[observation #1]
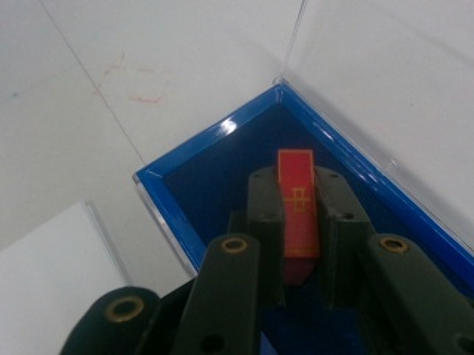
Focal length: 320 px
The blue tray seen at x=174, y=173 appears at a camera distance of 14cm.
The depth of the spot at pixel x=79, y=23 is 23cm.
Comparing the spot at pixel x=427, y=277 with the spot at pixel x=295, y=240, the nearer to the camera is the spot at pixel x=427, y=277.
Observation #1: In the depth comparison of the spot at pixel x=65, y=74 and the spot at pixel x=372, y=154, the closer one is the spot at pixel x=372, y=154.
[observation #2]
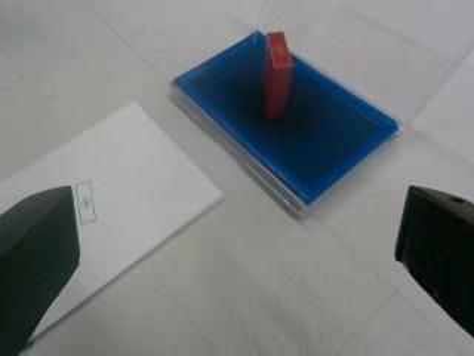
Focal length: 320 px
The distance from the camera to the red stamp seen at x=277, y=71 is 18cm.
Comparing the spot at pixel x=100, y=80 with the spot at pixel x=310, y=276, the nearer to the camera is the spot at pixel x=310, y=276.
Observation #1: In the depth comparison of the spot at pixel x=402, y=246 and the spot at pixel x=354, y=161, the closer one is the spot at pixel x=402, y=246.
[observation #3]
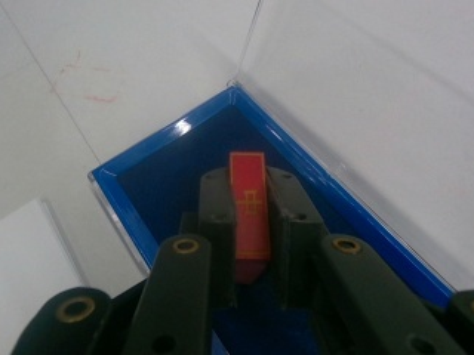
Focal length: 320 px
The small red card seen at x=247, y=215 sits 9cm from the camera.
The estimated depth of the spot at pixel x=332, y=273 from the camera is 6cm.
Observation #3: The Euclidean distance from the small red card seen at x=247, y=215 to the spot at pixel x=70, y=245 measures 10cm.
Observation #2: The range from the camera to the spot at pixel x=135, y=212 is 19cm.
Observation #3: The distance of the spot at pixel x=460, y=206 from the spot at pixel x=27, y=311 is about 19cm.
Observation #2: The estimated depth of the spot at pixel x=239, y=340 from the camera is 16cm.
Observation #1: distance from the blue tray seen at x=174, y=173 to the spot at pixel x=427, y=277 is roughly 11cm
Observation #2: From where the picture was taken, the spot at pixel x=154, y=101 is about 25cm away.
